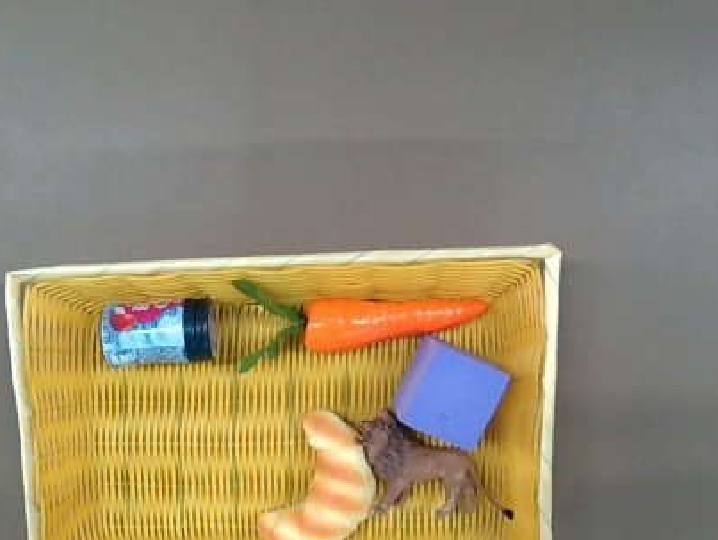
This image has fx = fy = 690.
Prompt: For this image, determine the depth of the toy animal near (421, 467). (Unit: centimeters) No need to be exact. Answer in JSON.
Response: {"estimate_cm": 52}

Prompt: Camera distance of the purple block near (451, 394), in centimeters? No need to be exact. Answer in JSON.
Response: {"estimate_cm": 48}

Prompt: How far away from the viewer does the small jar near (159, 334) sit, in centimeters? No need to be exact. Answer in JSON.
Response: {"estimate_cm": 49}

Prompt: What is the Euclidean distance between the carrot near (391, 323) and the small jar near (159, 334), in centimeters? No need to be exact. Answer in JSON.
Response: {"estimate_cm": 17}

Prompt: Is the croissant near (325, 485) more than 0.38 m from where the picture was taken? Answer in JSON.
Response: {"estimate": true}

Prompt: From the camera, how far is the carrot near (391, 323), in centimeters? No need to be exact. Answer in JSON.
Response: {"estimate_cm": 52}

